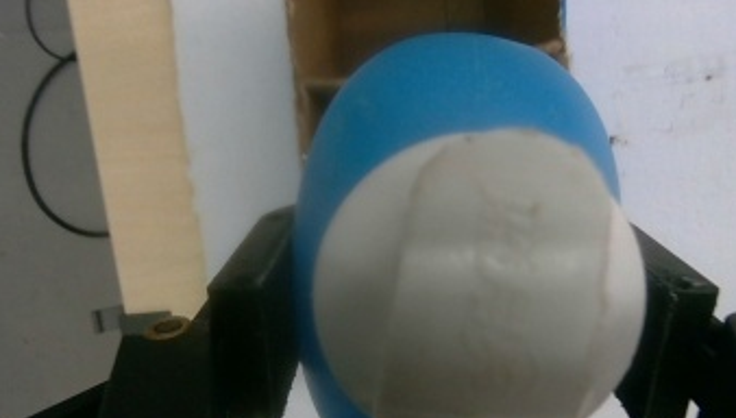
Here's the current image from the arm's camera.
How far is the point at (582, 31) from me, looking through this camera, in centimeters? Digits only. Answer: 31.6
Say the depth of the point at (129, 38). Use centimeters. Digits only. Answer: 36.6
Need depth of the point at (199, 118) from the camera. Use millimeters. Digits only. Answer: 352
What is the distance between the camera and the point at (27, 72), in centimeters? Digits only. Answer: 109.5
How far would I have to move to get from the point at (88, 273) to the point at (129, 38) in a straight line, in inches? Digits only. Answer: 37.6
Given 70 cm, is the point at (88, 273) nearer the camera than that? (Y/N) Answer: N.
